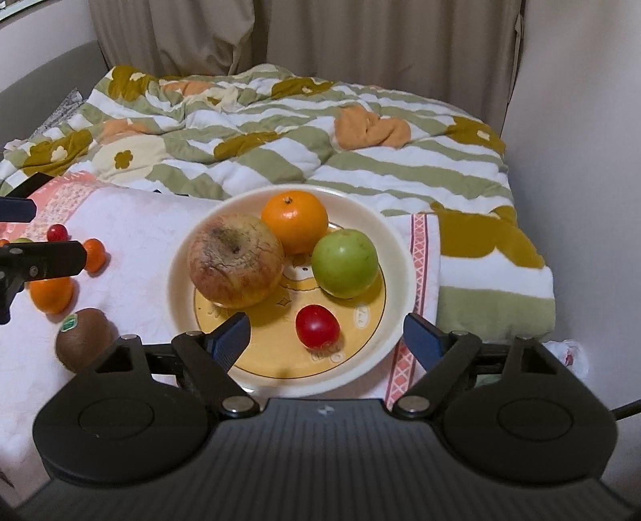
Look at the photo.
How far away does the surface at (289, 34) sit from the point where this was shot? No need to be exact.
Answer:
Approximately 107 centimeters
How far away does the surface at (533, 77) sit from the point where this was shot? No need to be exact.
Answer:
Approximately 70 centimeters
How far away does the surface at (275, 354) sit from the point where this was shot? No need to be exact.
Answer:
Approximately 21 centimeters
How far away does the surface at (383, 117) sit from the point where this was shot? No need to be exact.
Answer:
Approximately 90 centimeters
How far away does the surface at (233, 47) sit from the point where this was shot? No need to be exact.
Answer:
Approximately 104 centimeters
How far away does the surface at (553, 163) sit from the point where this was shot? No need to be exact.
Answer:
Approximately 63 centimeters
